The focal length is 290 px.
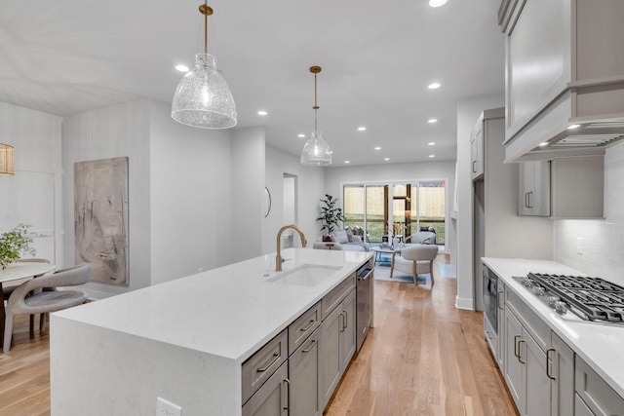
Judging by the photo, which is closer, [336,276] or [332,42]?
[336,276]

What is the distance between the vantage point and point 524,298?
1662mm

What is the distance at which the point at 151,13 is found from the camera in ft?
7.29

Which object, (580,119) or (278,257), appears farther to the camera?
(278,257)

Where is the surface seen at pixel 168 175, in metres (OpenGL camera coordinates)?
(-2.07, 0.46, -4.14)

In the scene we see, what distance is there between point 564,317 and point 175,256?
14.2 ft

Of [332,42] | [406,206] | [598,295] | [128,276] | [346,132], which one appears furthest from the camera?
[406,206]

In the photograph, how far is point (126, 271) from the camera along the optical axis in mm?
4016

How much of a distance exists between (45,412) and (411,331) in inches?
129

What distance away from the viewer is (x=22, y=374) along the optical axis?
245 cm

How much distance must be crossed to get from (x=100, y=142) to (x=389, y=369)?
16.0 ft

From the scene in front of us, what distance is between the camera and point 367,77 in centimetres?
327

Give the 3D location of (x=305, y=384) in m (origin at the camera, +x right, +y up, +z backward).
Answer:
(-0.03, -0.94, -1.54)

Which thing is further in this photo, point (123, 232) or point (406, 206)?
point (406, 206)

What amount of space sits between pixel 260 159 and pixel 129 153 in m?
2.02

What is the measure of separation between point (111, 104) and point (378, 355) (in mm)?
4801

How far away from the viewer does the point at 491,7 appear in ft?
6.97

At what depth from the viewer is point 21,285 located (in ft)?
9.45

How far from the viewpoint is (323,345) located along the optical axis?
69.9 inches

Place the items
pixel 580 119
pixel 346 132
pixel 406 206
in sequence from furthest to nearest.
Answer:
pixel 406 206 → pixel 346 132 → pixel 580 119

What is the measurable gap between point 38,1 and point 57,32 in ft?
1.32

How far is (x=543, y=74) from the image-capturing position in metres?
1.35

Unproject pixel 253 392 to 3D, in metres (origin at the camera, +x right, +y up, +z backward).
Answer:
(-0.21, -0.68, -1.07)
